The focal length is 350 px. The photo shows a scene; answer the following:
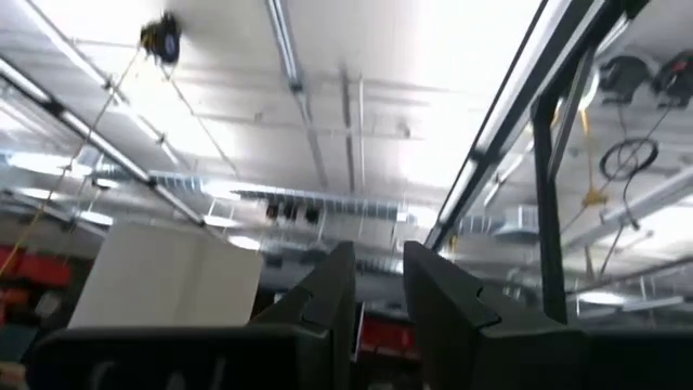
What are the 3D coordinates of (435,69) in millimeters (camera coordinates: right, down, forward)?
(208, -311, 843)

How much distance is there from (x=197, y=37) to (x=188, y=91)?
219mm

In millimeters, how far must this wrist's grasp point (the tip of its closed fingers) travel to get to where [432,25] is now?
761

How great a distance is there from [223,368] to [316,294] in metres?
0.04

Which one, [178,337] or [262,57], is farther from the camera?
[262,57]

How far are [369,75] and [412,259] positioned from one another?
86.7cm

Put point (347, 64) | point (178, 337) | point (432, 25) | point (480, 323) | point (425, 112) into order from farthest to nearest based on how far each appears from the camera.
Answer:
point (425, 112) → point (347, 64) → point (432, 25) → point (480, 323) → point (178, 337)

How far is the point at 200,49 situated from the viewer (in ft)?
2.96

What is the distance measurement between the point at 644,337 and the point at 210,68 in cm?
107.4

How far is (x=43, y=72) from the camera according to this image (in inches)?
40.97

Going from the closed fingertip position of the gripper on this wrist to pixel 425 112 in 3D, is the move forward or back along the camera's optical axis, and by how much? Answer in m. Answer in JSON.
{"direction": "forward", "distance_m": 0.866}

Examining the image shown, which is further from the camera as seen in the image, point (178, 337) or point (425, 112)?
point (425, 112)

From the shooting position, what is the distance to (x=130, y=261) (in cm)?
42.7

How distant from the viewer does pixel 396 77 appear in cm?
88.5

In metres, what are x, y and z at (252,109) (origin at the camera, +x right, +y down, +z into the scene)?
(-0.299, -0.275, 1.085)

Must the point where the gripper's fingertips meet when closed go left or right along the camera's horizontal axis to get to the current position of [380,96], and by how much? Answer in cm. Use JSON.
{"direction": "right", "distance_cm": 7.5}

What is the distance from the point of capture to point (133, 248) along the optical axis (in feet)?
1.43

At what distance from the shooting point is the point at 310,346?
42 mm

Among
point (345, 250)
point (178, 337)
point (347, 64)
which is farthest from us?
point (347, 64)

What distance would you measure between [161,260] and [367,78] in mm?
672

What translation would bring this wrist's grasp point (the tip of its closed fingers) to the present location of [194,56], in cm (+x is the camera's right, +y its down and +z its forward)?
(-42.3, -39.6, 81.7)

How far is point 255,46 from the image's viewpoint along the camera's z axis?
0.88 metres

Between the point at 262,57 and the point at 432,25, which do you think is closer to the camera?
the point at 432,25

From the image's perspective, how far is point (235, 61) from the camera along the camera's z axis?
92.4 cm

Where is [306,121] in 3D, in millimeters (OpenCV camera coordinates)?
(-133, -241, 1100)

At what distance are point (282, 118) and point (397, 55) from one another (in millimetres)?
438

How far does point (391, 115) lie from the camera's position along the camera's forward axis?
1.01m
